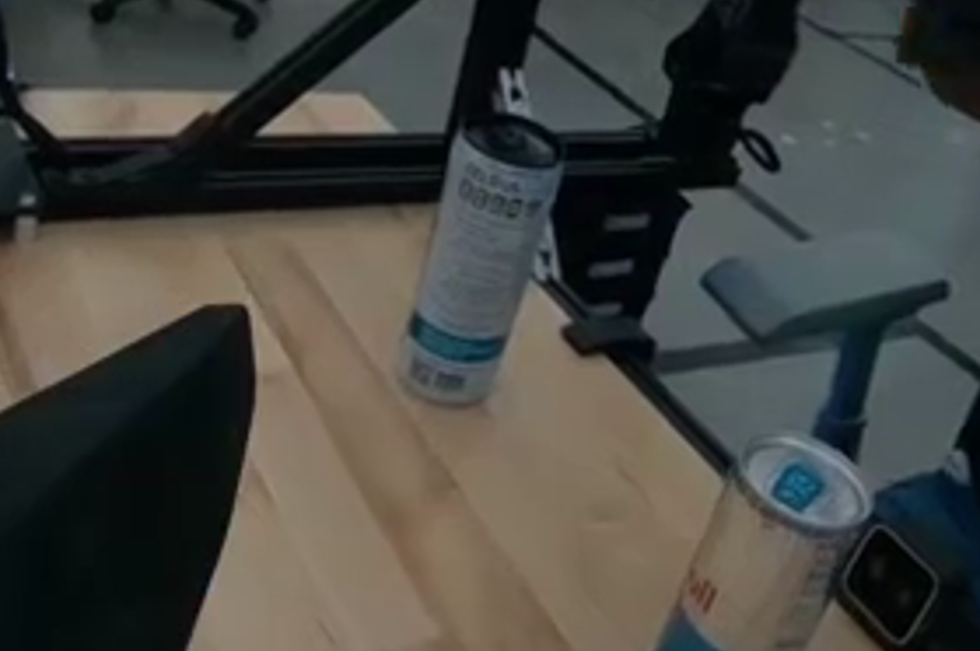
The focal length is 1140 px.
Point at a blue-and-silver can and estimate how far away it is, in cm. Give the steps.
Pixel: (792, 498)
Edge pixels: (687, 575), (811, 632)
Size in the image = sqrt((811 - 687)**2 + (632 - 575)**2) = 136 px
Real size ~ 5.0 cm
Distance from the camera = focal length * real size / size in the image = 1140 * 5.0 / 136 = 41.9 cm
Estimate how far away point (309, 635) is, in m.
0.463
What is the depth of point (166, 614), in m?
0.085
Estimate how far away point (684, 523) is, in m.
0.589
